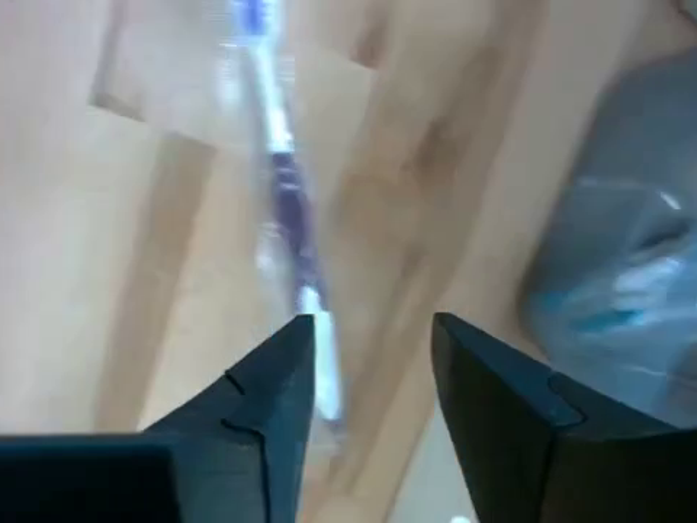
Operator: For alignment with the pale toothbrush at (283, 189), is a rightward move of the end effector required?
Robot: Nope.
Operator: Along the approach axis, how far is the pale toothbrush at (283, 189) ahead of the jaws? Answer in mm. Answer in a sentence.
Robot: The along-axis distance from the fingertips to the pale toothbrush at (283, 189) works out to 74 mm.
